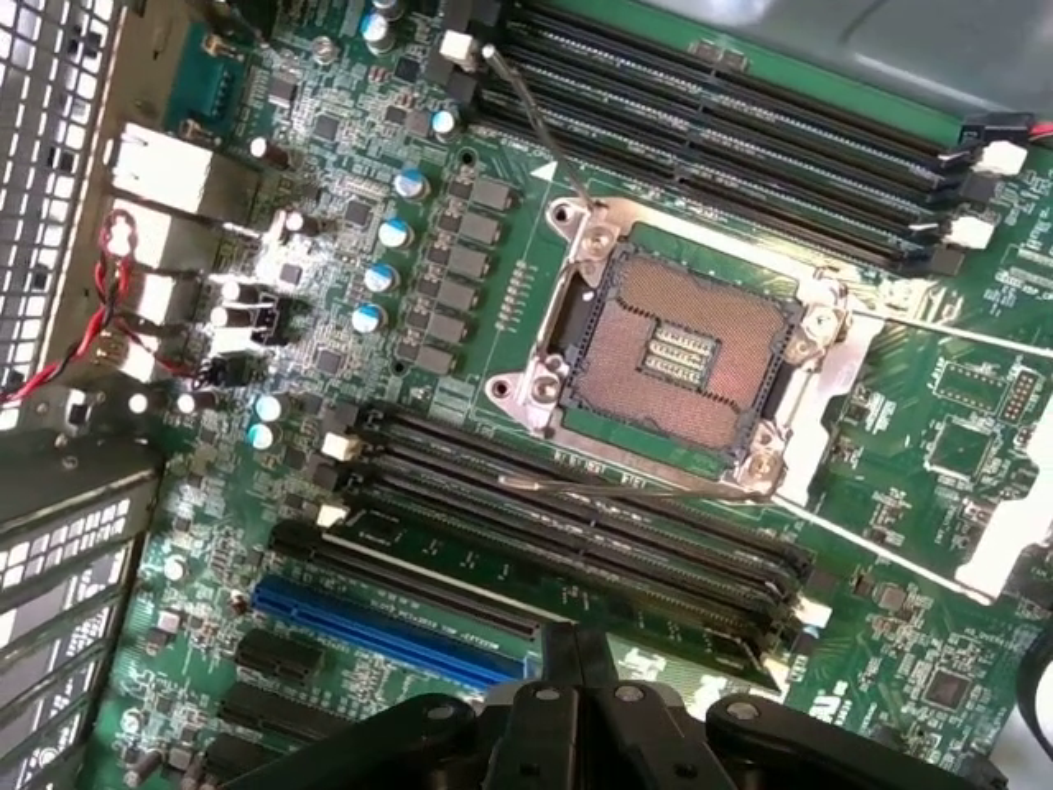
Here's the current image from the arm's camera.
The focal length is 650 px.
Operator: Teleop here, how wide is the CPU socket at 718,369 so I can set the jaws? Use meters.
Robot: approx. 0.085 m
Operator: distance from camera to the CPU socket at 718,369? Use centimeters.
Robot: approx. 19.6 cm
